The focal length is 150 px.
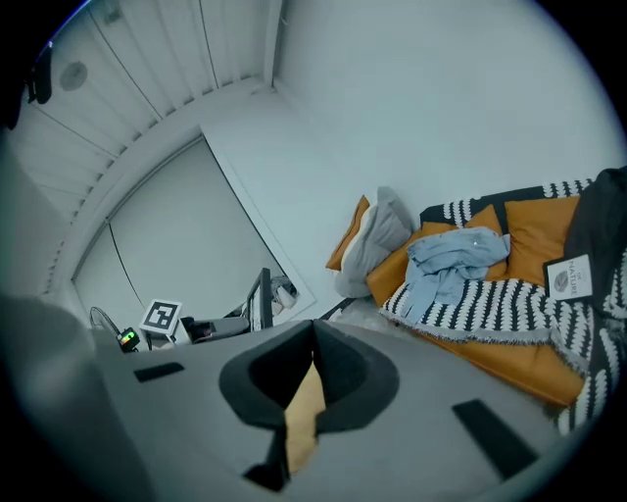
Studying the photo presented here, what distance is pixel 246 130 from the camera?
1240mm

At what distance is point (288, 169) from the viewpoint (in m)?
1.35

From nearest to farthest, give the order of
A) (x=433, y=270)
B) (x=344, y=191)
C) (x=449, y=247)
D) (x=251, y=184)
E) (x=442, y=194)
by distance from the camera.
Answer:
(x=449, y=247) < (x=433, y=270) < (x=442, y=194) < (x=251, y=184) < (x=344, y=191)

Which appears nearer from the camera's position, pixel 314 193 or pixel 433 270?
pixel 433 270

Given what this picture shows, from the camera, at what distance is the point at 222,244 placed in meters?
1.48

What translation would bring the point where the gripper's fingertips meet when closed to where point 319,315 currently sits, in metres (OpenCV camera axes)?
(0.092, 0.652, 1.384)

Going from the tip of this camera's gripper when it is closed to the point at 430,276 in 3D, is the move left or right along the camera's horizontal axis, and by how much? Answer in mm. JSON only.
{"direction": "right", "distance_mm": 590}

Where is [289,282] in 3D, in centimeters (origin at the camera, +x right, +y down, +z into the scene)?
(-22.4, 34.5, 145.9)

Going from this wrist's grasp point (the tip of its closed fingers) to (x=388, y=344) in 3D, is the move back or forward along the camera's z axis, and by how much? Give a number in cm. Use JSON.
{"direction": "back", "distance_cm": 4.0}

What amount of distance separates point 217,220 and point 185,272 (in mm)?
706

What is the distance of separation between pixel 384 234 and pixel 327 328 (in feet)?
2.71

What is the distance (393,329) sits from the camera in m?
0.96

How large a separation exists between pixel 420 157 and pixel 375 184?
18.75 inches

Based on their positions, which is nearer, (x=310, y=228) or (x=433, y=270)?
(x=433, y=270)

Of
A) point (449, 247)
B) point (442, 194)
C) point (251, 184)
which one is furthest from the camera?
point (251, 184)

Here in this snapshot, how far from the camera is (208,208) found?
1.41m

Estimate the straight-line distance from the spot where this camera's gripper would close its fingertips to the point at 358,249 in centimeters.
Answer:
74.1

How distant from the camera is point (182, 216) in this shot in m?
1.33

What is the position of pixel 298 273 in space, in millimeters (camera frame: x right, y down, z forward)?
(-131, 238, 1421)

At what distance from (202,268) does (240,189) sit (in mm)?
954

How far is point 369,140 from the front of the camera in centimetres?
92.9

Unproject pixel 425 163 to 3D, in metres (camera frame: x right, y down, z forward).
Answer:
(0.689, -0.516, 0.697)

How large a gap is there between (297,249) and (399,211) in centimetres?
92.2

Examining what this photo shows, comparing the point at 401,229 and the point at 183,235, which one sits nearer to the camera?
the point at 401,229

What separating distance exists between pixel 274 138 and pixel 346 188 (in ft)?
3.00

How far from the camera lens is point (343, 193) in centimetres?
146.6

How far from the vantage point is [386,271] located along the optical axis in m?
0.81
